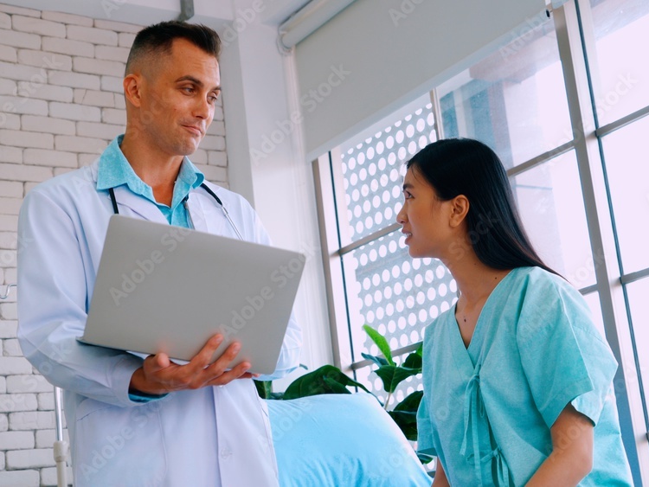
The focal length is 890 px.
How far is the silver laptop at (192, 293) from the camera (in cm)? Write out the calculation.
Endpoints: (95, 276), (291, 318)
Actual span: about 33.2 cm
Span in pixels = sqrt((291 - 95)^2 + (318 - 276)^2) = 200 px
Depth = focal length * actual span / span in pixels = 890 * 33.2 / 200 = 147.7 cm
